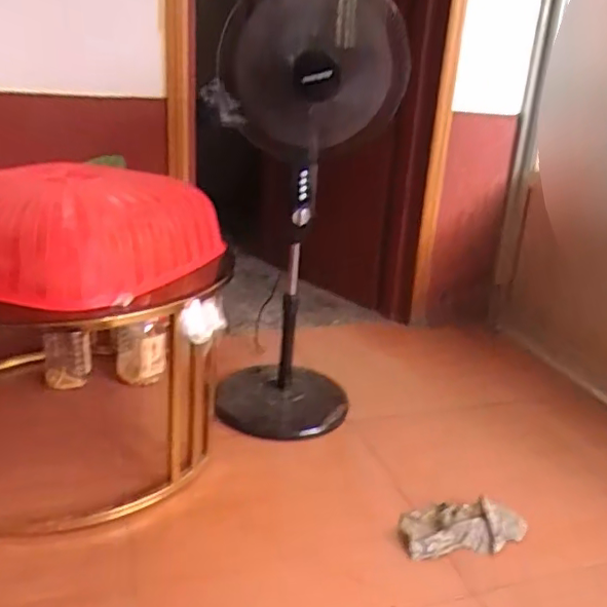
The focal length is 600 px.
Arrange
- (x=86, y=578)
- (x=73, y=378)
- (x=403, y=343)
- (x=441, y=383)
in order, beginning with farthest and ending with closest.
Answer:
1. (x=403, y=343)
2. (x=441, y=383)
3. (x=73, y=378)
4. (x=86, y=578)

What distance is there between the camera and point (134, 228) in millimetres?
1118

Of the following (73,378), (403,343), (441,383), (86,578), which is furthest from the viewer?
(403,343)

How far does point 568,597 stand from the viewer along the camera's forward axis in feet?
3.72

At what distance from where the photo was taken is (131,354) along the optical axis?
1646mm

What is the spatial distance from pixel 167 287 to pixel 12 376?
0.81 m

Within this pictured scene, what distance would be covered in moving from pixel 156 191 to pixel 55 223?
221 millimetres

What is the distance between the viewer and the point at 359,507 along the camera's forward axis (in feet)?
4.28

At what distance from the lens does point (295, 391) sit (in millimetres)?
1655

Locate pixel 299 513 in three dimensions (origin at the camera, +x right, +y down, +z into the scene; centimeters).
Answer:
(-0.9, 44.3, 127.2)

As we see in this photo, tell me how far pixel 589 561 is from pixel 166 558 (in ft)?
2.76

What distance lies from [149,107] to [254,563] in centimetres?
116.1

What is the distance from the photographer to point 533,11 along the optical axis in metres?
2.25

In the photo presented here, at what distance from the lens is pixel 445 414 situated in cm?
169.1

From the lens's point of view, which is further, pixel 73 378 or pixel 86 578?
pixel 73 378

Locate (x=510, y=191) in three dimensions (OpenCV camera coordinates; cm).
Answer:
(78.2, -42.2, 224.2)

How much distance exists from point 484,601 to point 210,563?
50.6cm

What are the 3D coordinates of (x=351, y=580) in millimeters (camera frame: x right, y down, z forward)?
(89, 512, 1115)

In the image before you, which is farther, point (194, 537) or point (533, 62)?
point (533, 62)

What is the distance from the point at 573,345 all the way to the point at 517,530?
1.06m

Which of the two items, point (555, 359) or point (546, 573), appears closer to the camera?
point (546, 573)

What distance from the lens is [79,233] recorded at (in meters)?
1.09

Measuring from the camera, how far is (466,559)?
118.4 cm
